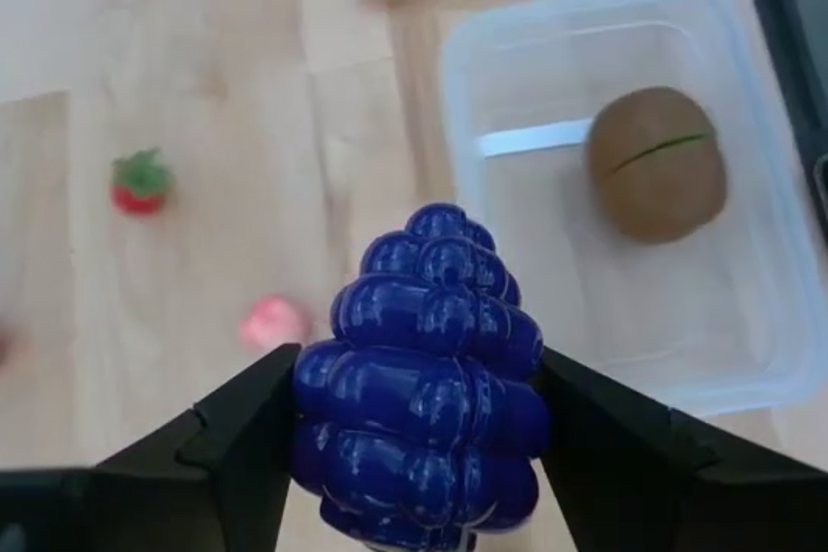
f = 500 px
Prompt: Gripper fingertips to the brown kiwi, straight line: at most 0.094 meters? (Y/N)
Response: N.

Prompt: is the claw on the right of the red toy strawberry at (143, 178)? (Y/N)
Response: Y.

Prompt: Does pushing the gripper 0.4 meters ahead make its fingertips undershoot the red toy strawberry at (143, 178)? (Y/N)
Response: N.

